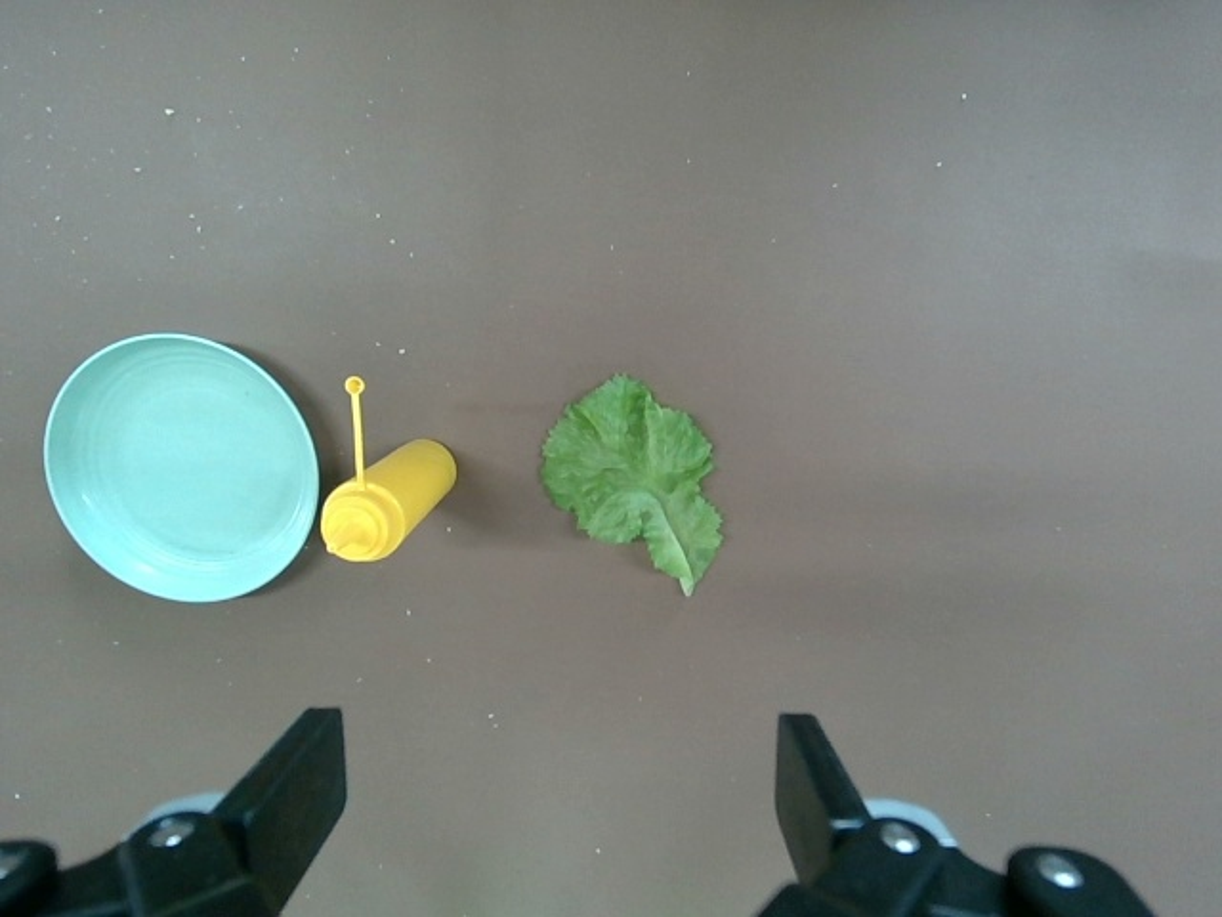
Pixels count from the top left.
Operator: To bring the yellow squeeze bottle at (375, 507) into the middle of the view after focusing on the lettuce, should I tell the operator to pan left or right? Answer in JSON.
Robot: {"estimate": "left"}
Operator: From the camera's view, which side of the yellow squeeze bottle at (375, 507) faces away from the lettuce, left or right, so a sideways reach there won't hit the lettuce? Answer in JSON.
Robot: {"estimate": "left"}
